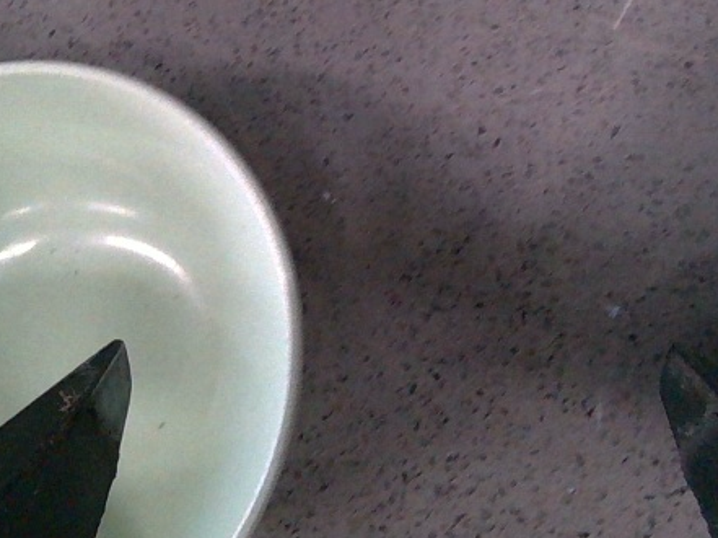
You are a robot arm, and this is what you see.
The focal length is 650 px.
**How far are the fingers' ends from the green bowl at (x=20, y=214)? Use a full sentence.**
Measured from the fingertips, the green bowl is 120 mm away.

